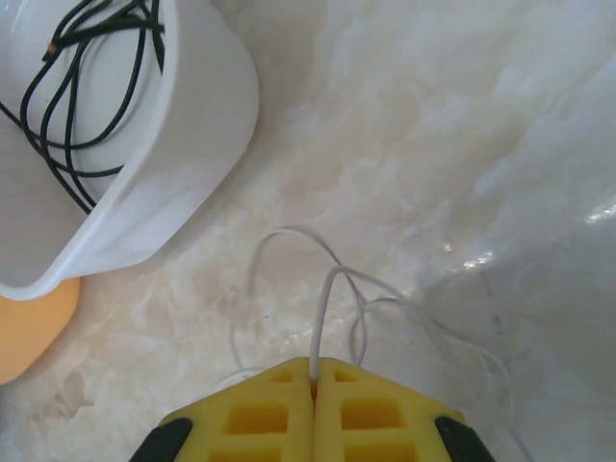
Relative to the camera, pixel column 63, row 398 is deeper than pixel column 403, row 316 by 0.11 m.
Straight-line distance, pixel column 148, row 186 to pixel column 467, row 339: 0.13 m.
Looking at pixel column 148, row 186 and pixel column 262, row 401, what sits nearer the lens is pixel column 262, row 401.
The camera is separated from pixel column 467, row 339 by 0.14 m.
Comparing how far pixel column 340, row 397 and pixel column 151, row 88 are from the camera, the nearer is pixel column 340, row 397.
In the real scene, pixel column 340, row 397 and pixel column 403, row 316 are separated by 0.08 m, point to point.
